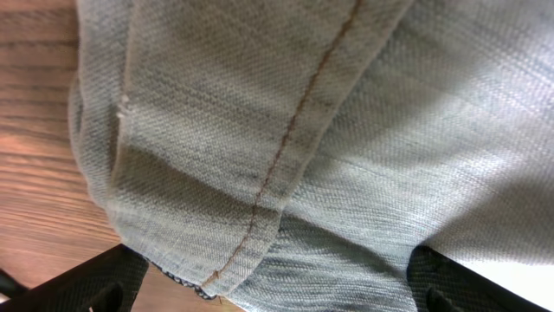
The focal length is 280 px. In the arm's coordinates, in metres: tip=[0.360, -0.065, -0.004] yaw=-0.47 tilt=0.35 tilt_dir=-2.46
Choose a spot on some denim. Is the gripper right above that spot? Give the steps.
Denim: at (310, 135)
Going straight down, the gripper lands at: (275, 256)
Error right in the picture ≈ 0.007 m
Error up in the picture ≈ 0.050 m
Picture right, in the arm's axes = (cos(yaw), sin(yaw)) = (cos(-0.47), sin(-0.47)) = (0.892, -0.453)
Picture up, in the arm's axes = (-sin(yaw), cos(yaw)) = (0.453, 0.892)
Move = error right · picture right + error up · picture up = 0.007 · (0.892, -0.453) + 0.050 · (0.453, 0.892) = (0.029, 0.041) m
New position = tip + move = (0.360, -0.065) + (0.029, 0.041) = (0.389, -0.024) m
Length of the move = √(0.029² + 0.041²) = 0.050 m
Lined up (within 0.02 m)? 0.050 ≥ 0.02, so no
